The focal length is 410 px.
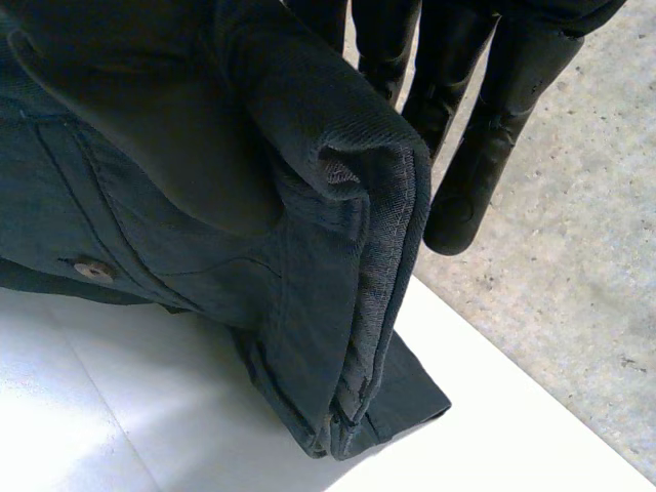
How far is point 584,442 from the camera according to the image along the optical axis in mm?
522

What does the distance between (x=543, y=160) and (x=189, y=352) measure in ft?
1.788

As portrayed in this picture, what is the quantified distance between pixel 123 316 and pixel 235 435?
0.338ft

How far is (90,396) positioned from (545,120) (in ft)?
2.046

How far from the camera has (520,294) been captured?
601 millimetres

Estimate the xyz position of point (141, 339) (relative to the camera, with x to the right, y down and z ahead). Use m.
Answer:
(-0.114, 0.061, 0.250)

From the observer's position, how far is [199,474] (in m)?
0.205

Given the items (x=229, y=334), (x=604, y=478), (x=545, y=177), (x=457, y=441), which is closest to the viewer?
(x=229, y=334)

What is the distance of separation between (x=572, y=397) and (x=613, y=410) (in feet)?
0.161

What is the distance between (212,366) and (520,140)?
1.769 ft

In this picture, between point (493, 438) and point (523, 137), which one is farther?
point (523, 137)

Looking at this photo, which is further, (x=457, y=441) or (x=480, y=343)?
(x=480, y=343)

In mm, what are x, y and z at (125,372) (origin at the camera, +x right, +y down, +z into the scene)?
(-113, 74, 227)

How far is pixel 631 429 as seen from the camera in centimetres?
54.3

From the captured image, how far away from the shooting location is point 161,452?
204mm

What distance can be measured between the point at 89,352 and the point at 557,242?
58.3 centimetres

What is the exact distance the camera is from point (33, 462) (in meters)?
0.172

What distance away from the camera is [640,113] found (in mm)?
518

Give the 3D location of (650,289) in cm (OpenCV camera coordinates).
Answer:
(42.6, 6.1, 52.2)

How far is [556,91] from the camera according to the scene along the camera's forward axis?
0.563 metres

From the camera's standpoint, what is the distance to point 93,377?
0.215 m

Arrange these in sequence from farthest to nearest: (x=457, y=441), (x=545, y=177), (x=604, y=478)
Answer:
(x=545, y=177) > (x=604, y=478) > (x=457, y=441)

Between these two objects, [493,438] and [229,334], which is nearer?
[229,334]
